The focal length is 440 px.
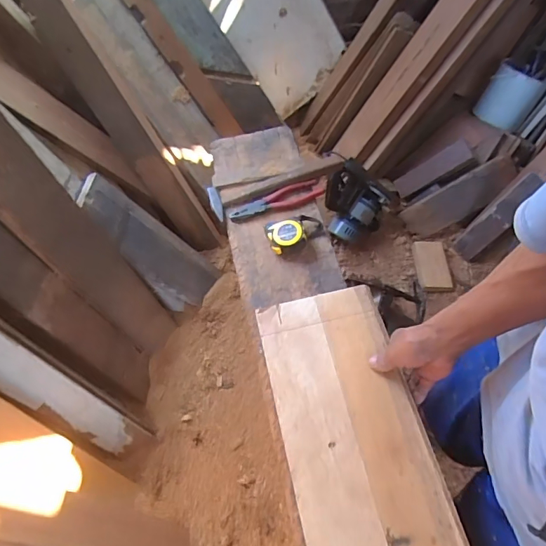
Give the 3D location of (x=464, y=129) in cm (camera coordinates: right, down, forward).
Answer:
(61.6, -46.4, 137.8)

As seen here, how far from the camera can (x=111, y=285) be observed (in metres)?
1.01

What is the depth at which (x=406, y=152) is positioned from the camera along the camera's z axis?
150.9cm

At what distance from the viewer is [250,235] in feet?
2.74

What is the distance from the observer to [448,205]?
1438 mm

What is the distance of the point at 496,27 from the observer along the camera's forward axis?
1.27 metres

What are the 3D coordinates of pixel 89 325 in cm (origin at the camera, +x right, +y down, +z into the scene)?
(-39.1, 11.0, 96.5)

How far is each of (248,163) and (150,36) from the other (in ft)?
1.60

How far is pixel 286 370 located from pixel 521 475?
1.054ft

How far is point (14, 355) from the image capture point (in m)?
0.73

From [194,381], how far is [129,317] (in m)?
0.25

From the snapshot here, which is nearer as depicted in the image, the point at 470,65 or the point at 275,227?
the point at 275,227

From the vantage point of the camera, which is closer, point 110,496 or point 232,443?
point 110,496

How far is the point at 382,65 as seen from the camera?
1.47 m

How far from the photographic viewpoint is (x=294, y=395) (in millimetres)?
660

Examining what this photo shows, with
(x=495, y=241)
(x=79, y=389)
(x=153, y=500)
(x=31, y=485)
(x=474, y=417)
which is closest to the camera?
(x=474, y=417)

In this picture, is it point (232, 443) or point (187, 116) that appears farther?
point (187, 116)

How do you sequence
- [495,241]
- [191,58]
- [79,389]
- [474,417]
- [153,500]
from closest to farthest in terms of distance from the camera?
[474,417] < [79,389] < [153,500] < [191,58] < [495,241]

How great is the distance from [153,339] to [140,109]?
22.83 inches

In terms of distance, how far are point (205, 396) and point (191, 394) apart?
0.04 metres

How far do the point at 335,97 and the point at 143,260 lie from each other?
98.6cm

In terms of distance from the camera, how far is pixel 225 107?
1.32 meters

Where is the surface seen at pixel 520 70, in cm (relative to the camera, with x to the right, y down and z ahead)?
(83.3, -68.3, 142.3)
